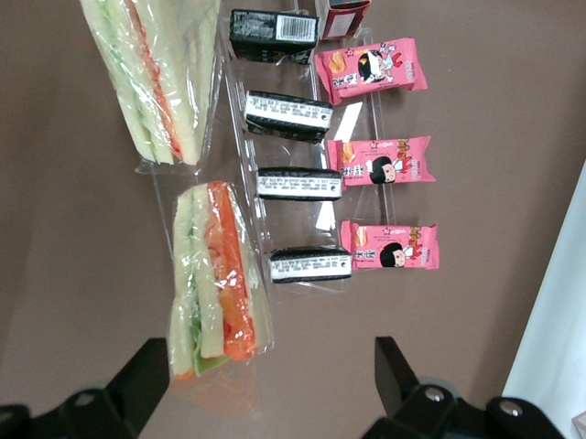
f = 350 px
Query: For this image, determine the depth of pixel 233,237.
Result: 248 mm.
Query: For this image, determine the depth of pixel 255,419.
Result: 477 mm.
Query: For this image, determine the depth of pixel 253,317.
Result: 219 mm.
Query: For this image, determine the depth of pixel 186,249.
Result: 243 mm.
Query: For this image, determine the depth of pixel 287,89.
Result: 428 mm.
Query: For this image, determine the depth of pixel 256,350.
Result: 235 mm.
